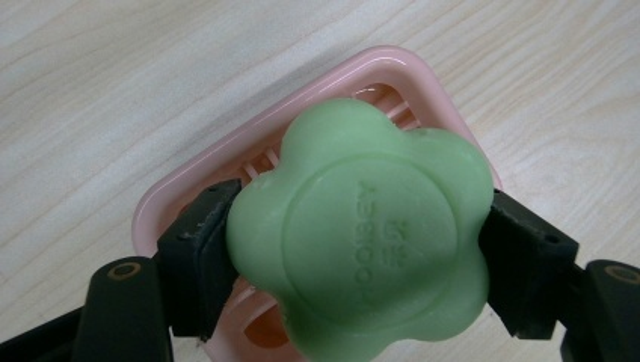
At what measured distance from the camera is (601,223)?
164 mm

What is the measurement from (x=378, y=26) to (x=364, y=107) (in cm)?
9.7

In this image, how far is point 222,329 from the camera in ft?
0.374

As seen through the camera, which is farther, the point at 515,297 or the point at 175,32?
the point at 175,32

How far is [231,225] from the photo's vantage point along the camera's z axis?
0.249 ft

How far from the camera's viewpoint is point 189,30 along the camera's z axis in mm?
141

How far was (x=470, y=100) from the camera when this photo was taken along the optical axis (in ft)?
0.515

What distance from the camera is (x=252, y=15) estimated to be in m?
0.145

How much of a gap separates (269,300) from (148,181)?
72mm

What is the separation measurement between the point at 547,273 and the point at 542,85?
0.430ft

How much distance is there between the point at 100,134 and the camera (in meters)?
0.137

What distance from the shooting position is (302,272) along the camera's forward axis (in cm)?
7.3

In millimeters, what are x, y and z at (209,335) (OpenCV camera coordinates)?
(-24, 34, 71)

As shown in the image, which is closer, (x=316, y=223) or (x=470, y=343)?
(x=316, y=223)

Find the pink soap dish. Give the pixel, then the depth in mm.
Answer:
[181,198], 115 mm

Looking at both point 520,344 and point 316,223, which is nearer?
point 316,223

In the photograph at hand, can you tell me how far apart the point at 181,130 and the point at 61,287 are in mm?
81

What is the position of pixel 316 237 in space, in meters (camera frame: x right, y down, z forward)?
(-0.001, 0.012, 0.072)
